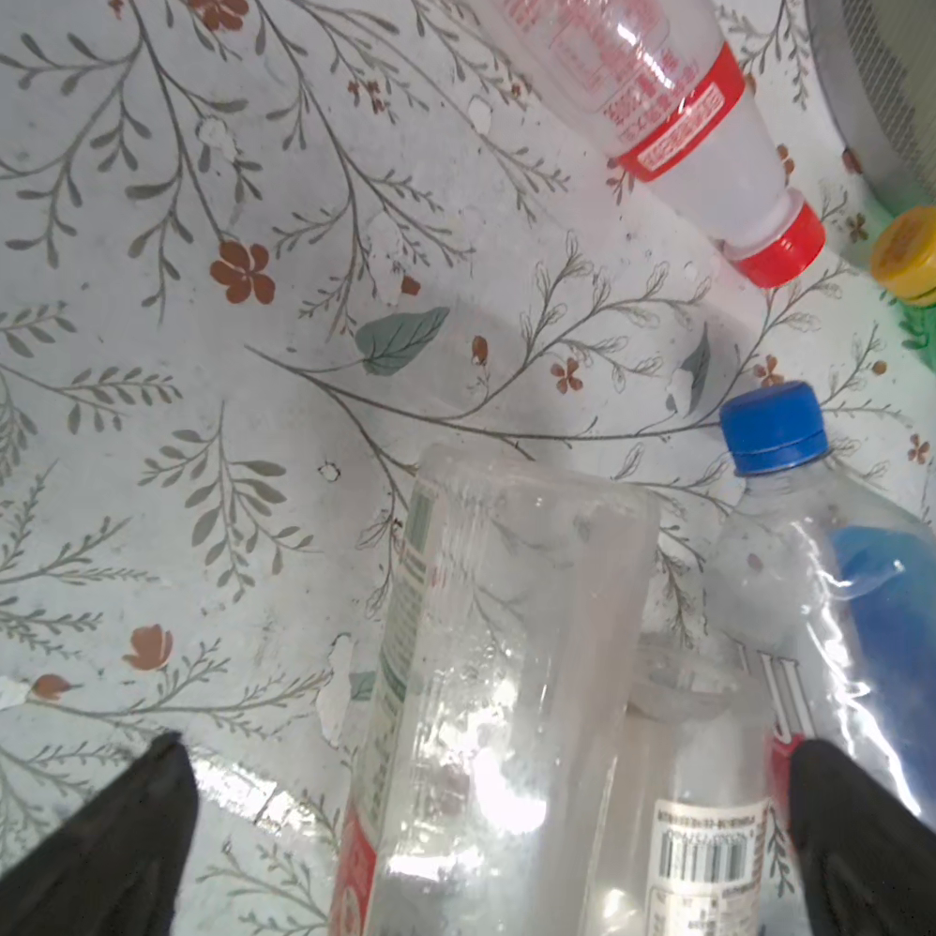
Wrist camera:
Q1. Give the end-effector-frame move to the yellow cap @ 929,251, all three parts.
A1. right: 5.8 inches; up: 1.5 inches; forward: 6.2 inches

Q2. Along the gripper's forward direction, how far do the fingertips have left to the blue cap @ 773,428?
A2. about 4.4 inches

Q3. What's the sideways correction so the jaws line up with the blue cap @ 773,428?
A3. right: 3.3 inches

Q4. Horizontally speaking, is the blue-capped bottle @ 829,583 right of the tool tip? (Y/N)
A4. Y

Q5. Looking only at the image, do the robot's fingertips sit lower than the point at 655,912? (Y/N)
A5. N

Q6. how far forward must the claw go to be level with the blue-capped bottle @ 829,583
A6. about 3.2 inches

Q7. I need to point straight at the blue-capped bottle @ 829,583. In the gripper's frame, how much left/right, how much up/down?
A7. right: 3.7 inches; down: 1.4 inches

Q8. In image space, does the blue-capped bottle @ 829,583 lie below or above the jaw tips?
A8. above

